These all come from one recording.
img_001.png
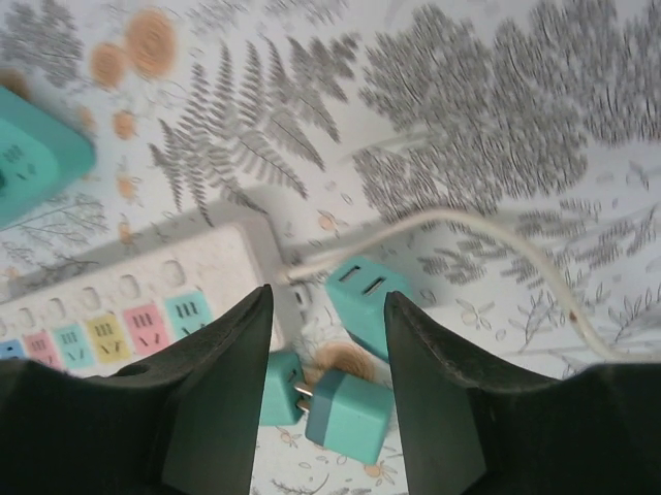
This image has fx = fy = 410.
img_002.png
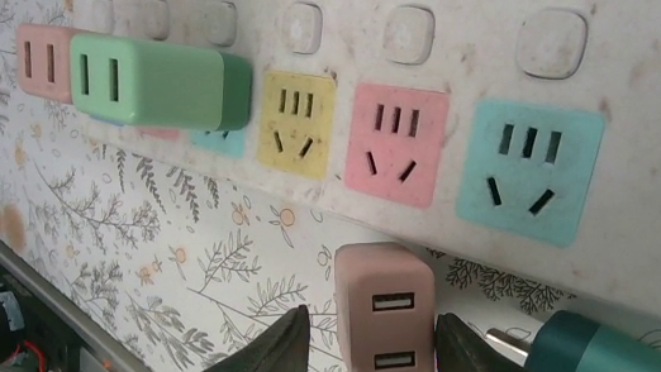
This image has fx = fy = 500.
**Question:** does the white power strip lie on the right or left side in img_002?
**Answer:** right

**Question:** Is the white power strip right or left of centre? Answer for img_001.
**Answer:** left

